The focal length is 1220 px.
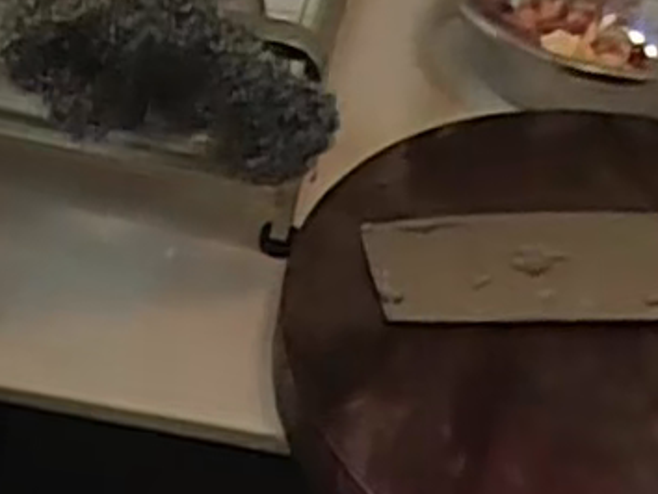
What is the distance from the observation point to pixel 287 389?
54.5 centimetres

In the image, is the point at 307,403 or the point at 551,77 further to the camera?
the point at 551,77

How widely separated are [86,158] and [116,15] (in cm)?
16.7

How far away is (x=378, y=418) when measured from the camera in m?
0.533

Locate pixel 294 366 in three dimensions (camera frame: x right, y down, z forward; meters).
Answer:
(-0.015, 0.053, 0.544)

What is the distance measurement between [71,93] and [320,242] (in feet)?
0.566

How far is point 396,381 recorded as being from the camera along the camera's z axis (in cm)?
55.0

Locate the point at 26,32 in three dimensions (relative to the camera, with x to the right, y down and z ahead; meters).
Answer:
(-0.117, -0.083, 0.465)

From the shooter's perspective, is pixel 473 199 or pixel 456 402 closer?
pixel 456 402

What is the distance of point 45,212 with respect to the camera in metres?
0.657

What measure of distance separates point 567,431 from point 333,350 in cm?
10.7

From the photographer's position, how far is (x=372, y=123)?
105.6 cm

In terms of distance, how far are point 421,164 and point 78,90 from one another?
236mm

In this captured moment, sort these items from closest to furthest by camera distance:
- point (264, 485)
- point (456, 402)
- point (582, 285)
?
point (456, 402), point (582, 285), point (264, 485)

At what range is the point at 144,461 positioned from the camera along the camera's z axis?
68.6 cm

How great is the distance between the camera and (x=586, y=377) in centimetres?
56.7

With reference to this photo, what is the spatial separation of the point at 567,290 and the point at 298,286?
12.9 centimetres

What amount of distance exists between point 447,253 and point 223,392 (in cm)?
13.2

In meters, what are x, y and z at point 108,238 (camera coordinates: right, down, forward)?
(-0.120, -0.005, 0.661)

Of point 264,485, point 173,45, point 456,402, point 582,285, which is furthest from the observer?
point 264,485

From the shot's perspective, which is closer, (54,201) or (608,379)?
(608,379)

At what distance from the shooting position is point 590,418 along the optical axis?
55.2 centimetres

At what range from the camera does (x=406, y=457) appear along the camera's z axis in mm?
519
